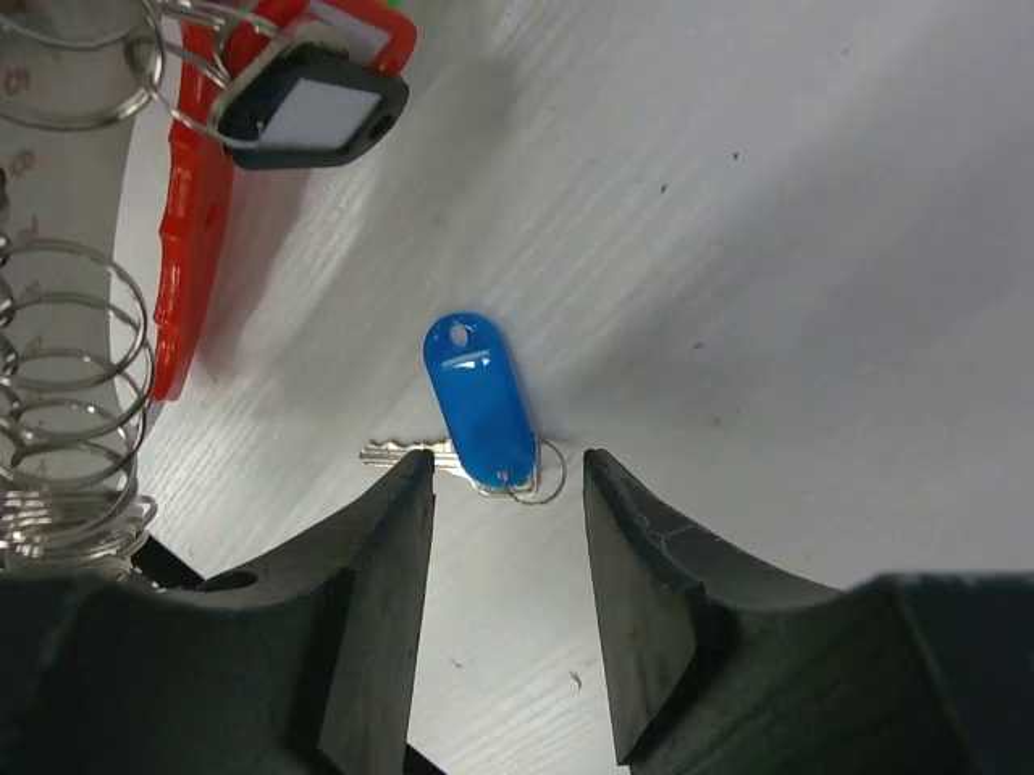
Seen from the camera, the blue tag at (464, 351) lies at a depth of 6 inches.
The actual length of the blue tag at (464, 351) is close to 2 inches.
